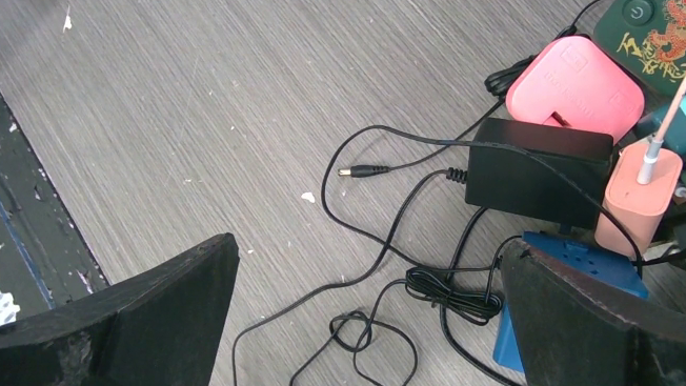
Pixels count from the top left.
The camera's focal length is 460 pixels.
**On the screen, to get to the blue power strip, which vertical direction does the black adapter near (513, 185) need to take?**
down

**To open up space between the gripper and the black adapter, which way should the gripper move sideways?**
left

**If we moved the blue power strip instead of the camera, which way sideways would it need to go to be horizontally centred in the photo?**
left

